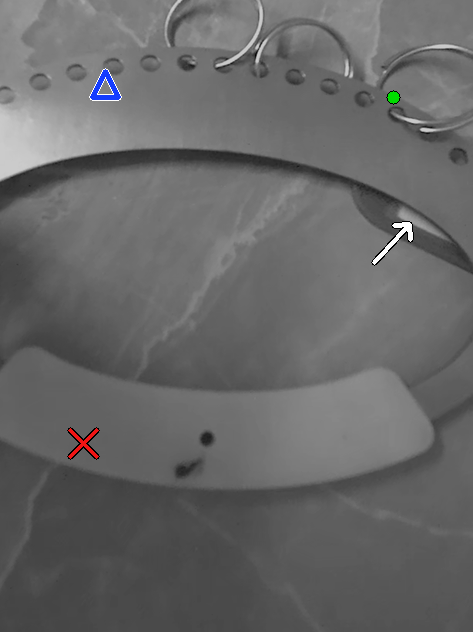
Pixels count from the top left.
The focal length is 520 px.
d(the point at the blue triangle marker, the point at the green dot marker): 6.8 centimetres
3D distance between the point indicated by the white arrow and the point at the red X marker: 8.3 centimetres
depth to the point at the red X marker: 10.5 centimetres
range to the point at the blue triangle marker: 11.4 centimetres
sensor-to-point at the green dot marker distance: 12.8 centimetres
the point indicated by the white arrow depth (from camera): 12.5 centimetres
